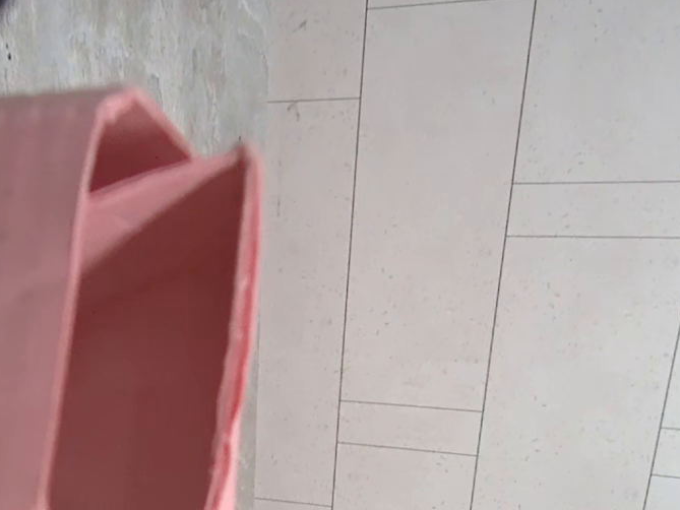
### Depth reading at the spot at (x=331, y=258)?
1: 31.7 centimeters
2: 63.0 centimeters
2

### Any idea how far the spot at (x=35, y=237) is from the spot at (x=540, y=89)?
1: 15.9 centimeters
2: 58.5 centimeters
3: 30.5 centimeters
4: 8.3 centimeters
2

### The spot at (x=35, y=237) — depth?
1: 2.3 centimeters
2: 6.5 centimeters
3: 3.9 centimeters
2

### How far is it from the spot at (x=446, y=15) over to the spot at (x=264, y=94)?
1: 27.0 centimeters
2: 15.0 centimeters
2

### Depth to the spot at (x=535, y=422), please.
1: 62.1 centimeters
2: 39.2 centimeters
1

### Determine whether the spot at (x=264, y=94) is located at a distance greater than 26 centimeters from the camera.
1: Yes
2: No
1

